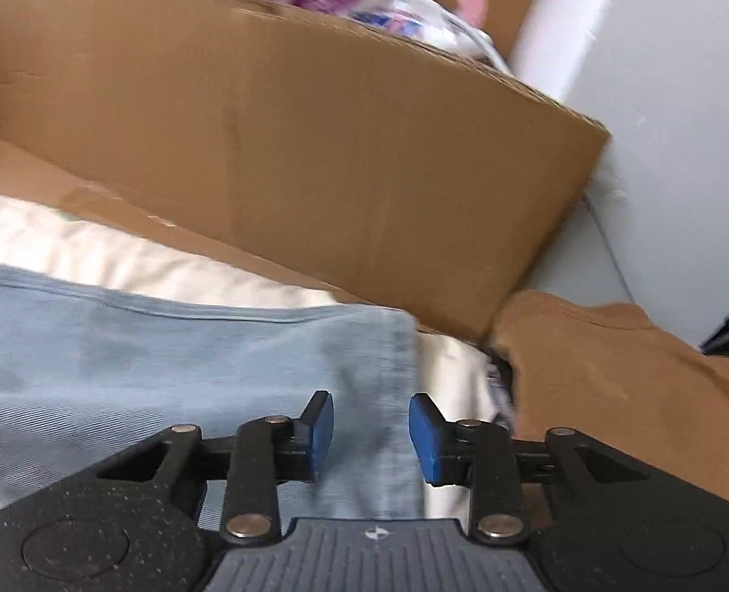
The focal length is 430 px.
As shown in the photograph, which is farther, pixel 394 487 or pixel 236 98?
pixel 236 98

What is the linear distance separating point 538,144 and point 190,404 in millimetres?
234

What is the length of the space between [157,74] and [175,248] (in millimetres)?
150

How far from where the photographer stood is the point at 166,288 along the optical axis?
297mm

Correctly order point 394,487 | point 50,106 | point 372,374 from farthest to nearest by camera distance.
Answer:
point 50,106
point 372,374
point 394,487

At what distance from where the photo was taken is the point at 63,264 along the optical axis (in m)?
0.28

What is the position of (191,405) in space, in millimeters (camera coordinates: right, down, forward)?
(-94, 59, 214)

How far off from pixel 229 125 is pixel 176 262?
0.376 ft

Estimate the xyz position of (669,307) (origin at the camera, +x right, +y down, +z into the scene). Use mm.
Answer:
(243, 9, 279)

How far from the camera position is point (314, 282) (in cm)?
34.0

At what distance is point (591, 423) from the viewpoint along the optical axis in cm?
15.7

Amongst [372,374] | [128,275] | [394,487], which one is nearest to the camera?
[394,487]

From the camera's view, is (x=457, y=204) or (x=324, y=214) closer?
(x=457, y=204)

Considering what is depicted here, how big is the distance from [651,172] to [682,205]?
0.04 metres

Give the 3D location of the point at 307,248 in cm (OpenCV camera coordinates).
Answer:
(-4.4, -3.6, 32.5)

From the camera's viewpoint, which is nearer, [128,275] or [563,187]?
[563,187]

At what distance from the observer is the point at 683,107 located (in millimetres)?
187

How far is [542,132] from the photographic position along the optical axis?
0.653 feet

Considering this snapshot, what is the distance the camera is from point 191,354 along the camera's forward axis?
26.3 cm

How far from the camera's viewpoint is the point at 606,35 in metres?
0.18

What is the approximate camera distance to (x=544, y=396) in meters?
0.17

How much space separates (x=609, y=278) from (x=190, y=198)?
34.8cm

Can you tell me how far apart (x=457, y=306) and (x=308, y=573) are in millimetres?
271
